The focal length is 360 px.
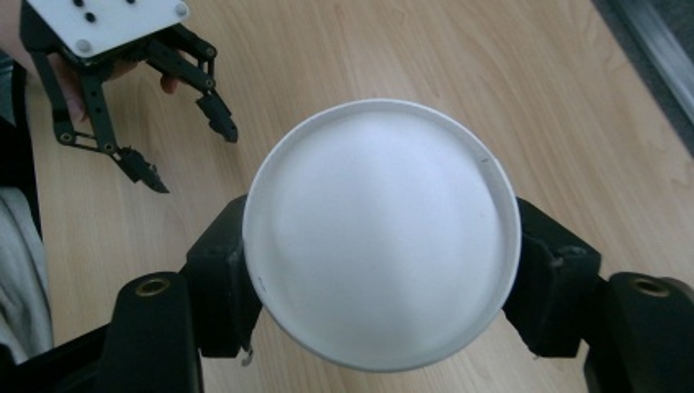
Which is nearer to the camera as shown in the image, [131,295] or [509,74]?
[131,295]

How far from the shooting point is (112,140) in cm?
23.1

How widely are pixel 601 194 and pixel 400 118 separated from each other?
32.1 centimetres

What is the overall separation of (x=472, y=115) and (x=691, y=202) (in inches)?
8.01

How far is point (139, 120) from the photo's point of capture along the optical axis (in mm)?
365

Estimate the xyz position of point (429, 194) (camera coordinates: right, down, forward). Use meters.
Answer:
(0.019, 0.000, 0.080)

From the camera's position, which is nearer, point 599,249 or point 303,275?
point 303,275

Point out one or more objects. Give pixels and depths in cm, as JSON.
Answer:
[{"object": "white plate", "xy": [107, 22], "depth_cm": 19.4}]

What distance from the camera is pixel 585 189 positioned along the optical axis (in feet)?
1.050

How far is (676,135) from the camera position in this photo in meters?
0.328

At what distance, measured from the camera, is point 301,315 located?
0.075m

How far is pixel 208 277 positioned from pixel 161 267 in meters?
0.298

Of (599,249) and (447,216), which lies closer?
(447,216)

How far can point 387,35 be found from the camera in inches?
14.66

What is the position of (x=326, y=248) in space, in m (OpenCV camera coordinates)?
(-0.004, 0.011, 0.079)

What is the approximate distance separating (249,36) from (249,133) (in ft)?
0.371

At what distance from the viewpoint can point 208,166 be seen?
348 mm

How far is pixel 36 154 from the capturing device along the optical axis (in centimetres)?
36.2
